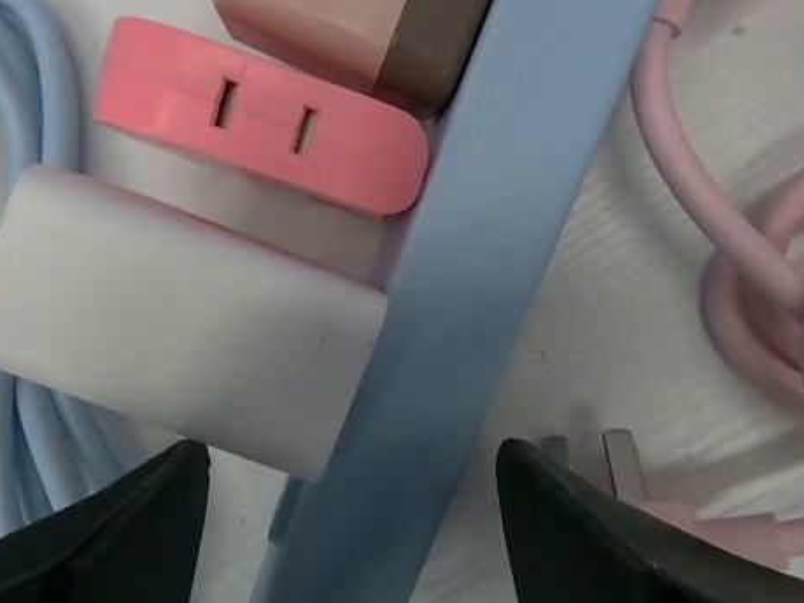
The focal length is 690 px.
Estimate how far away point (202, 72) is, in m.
0.102
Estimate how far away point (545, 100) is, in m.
0.117
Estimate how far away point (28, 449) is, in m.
0.168
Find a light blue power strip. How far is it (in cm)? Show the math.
Location: (354, 532)
Edge pixels: (390, 293), (514, 345)
Span in pixels = √((514 − 390)² + (345 − 293)²) = 134 px
Actual span ≈ 2.5 cm
Depth = focal length × actual span ÷ span in pixels = 690 × 2.5 ÷ 134 = 12.9 cm
